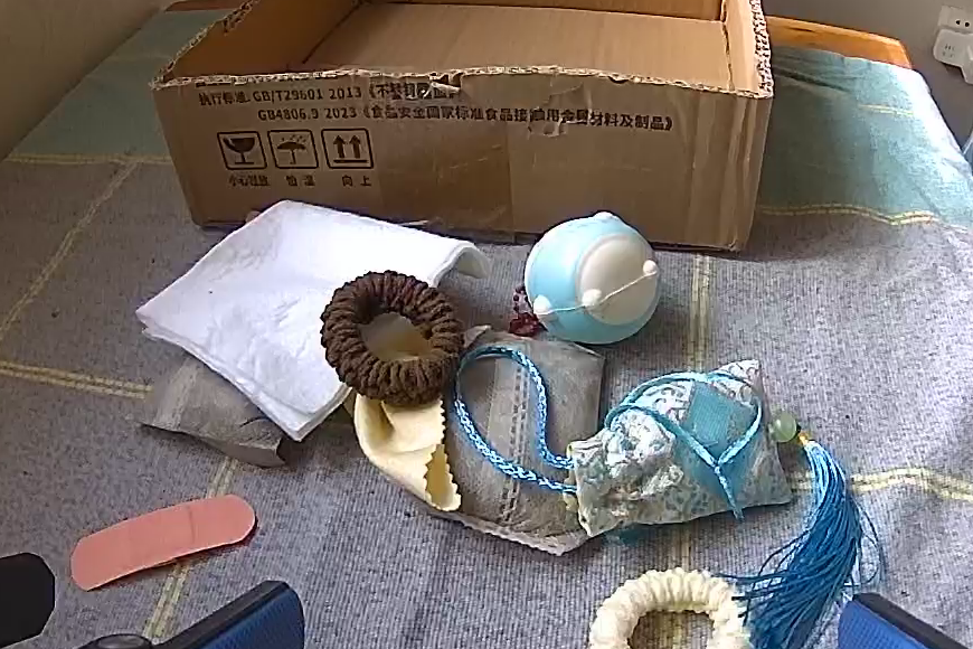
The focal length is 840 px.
[request] Asked to hand over the right-hand one of the two as seen in the picture, which would you give, the brown scrunchie or the light blue round plush toy?
[reply] the light blue round plush toy
[request] Swinging the camera left or right would put the grey pouch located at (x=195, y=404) closer to the centre of view. Which is it?
[reply] left
[request] If the arm slides the grey pouch to the right in the image, does that move it away from or toward the brown scrunchie?
[reply] toward
